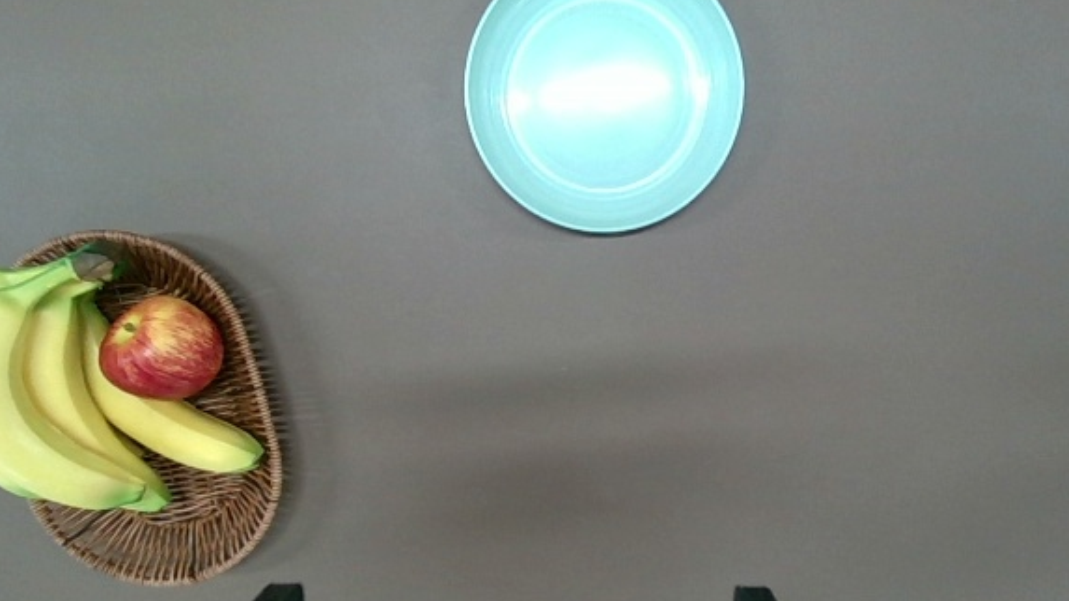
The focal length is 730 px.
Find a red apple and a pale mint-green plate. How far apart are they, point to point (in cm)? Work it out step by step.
Red apple: pixel (161, 348), depth: about 49.5 cm
Pale mint-green plate: pixel (605, 68), depth: about 52.4 cm
Offset in the image plane: about 36.8 cm
Depth offset = 52.4 - 49.5 = 2.9 cm
Straight-line distance = sqrt(offset in the image plane^2 + depth offset^2) = sqrt(36.8^2 + 2.9^2) = 36.9 cm
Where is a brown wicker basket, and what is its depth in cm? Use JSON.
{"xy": [215, 519], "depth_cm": 57.7}
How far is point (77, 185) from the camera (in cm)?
54.5
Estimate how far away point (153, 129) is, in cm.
53.8
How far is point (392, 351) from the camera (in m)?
0.564
